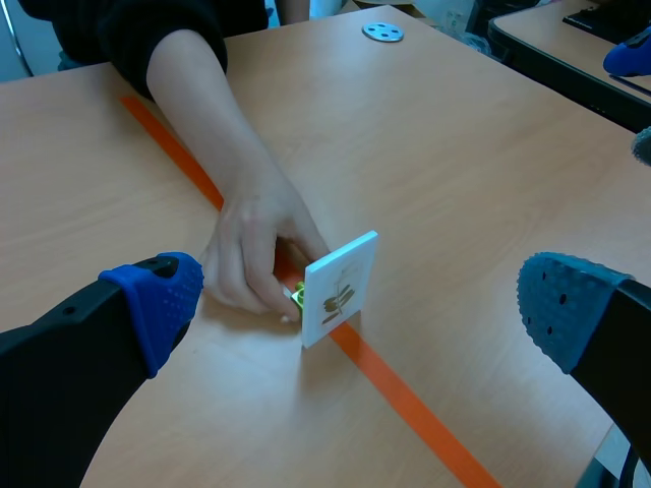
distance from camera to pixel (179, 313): 10.2 centimeters.
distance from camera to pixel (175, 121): 39.0 centimeters.
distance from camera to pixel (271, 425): 27.3 centimeters.
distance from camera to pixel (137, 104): 48.4 centimeters.
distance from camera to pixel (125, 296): 8.5 centimeters.
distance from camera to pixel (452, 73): 64.5 centimeters.
